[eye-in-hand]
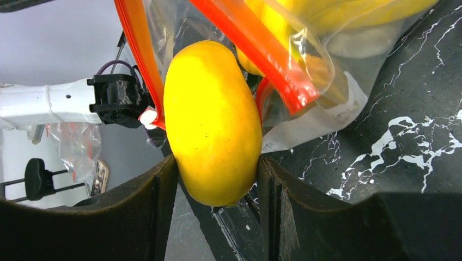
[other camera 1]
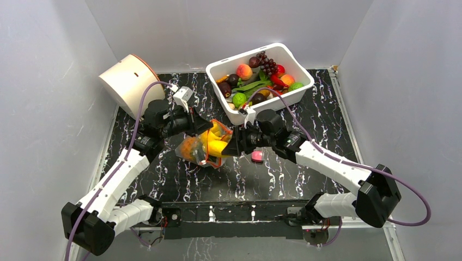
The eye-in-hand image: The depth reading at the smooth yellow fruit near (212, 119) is 12.2 centimetres.
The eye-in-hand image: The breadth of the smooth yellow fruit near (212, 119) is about 5.2 centimetres.
